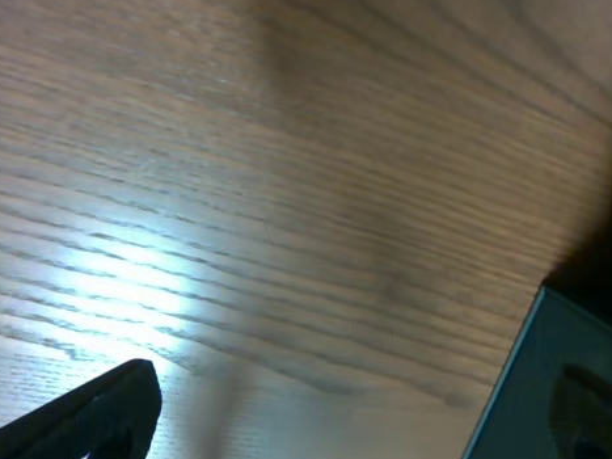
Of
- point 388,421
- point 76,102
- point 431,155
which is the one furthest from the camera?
point 388,421

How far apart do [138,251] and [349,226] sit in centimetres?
10.6

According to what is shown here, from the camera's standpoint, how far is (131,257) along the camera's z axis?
0.719 feet

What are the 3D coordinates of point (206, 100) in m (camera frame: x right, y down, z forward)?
(-0.045, -0.059, 0.201)

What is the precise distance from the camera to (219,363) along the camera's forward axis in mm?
243

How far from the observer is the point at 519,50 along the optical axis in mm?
210

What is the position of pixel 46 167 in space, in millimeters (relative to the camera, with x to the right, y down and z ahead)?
(-115, -28, 202)

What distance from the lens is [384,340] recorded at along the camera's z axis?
25.2cm

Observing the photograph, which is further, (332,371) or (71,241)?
(332,371)

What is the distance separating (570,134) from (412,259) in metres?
0.115

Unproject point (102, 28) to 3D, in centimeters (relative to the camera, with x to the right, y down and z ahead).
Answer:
(-8.5, -8.5, 18.8)

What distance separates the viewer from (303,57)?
200mm

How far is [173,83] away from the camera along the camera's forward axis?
197 mm

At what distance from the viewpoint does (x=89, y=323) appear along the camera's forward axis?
227 mm

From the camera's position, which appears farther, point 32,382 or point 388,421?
point 388,421

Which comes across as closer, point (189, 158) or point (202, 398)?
point (189, 158)

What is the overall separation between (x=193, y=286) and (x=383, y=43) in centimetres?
15.4

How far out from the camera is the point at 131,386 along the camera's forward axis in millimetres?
89

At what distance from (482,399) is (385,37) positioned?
0.235 meters

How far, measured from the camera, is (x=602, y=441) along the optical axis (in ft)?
0.232

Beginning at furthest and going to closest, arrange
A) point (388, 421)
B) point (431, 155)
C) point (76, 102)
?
point (388, 421) → point (431, 155) → point (76, 102)

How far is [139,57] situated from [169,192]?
0.060 meters

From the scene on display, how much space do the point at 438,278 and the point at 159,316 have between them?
0.509 feet
